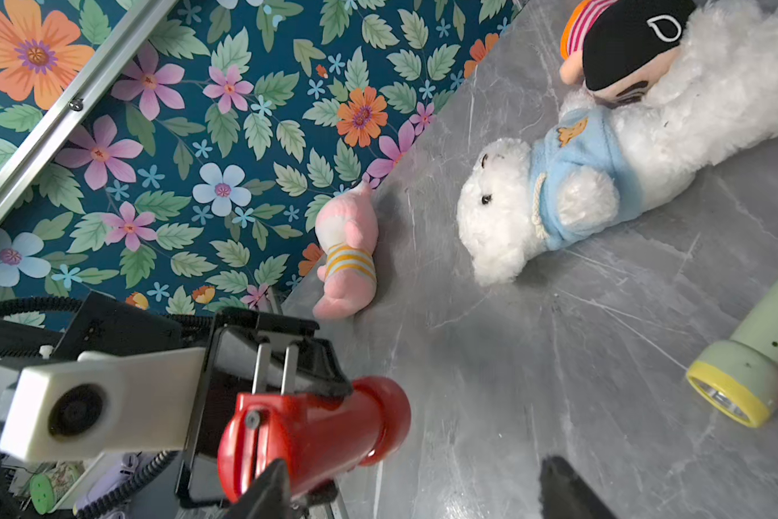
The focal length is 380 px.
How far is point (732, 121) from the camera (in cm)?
25.7
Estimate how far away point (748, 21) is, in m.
0.306
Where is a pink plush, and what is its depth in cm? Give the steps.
Position in the image: (348, 230)
Edges: (344, 317), (347, 191)
Size in pixels = √((347 − 344)² + (317 − 191)²) = 126 px
Real size ≈ 16.9 cm
Distance from the camera = focal length × real size / size in pixels = 380 × 16.9 / 126 = 51.0 cm
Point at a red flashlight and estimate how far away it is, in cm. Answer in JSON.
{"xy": [328, 436], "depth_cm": 15.8}
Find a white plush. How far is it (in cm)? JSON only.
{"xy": [760, 66], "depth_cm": 24.0}
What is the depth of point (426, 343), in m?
0.451
